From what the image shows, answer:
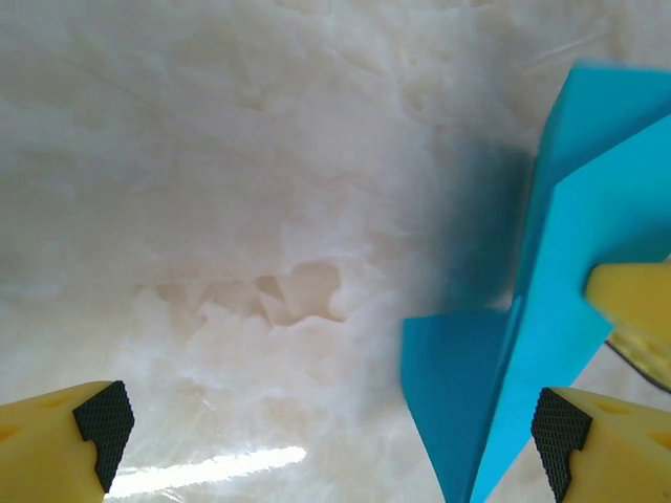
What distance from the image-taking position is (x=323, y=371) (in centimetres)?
17.9

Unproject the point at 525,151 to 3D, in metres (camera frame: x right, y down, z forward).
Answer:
(0.123, -0.064, 0.255)

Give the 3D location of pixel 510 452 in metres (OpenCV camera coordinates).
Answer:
(0.070, 0.076, 0.158)

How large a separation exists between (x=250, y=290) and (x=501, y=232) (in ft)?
0.53

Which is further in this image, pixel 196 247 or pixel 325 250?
pixel 325 250

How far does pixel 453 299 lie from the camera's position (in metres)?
0.22

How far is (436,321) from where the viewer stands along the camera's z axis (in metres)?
0.21

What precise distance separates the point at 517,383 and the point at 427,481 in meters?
0.10

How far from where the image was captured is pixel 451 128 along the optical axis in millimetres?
217

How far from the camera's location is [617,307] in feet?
0.48

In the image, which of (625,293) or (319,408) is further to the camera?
(319,408)

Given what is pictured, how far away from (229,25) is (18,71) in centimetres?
7.0

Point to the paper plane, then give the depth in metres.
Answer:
(566, 263), 0.156 metres

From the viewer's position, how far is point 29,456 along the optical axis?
0.07 meters

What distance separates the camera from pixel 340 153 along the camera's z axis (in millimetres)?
180

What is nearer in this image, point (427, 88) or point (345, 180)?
point (345, 180)

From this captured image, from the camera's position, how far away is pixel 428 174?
0.21m

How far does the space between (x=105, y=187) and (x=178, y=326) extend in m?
0.05
